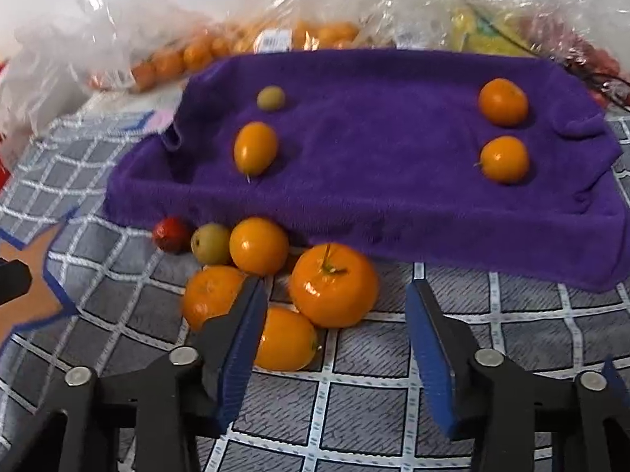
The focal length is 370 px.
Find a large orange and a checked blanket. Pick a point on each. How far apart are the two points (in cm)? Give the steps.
Large orange: at (334, 285), depth ≈ 16.3 cm
Checked blanket: at (370, 421), depth ≈ 14.2 cm
Gap across the image ≈ 6.4 cm
Depth gap = 16.3 - 14.2 = 2.1 cm
Straight-line distance = √(gap across the image² + depth gap²) = √(6.4² + 2.1²) = 6.7 cm
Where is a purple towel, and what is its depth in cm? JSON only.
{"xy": [377, 171], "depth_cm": 25.5}
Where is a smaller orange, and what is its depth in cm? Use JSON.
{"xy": [285, 339], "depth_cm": 15.5}
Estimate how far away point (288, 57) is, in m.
0.35
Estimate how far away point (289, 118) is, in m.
0.32
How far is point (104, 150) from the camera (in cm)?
33.1
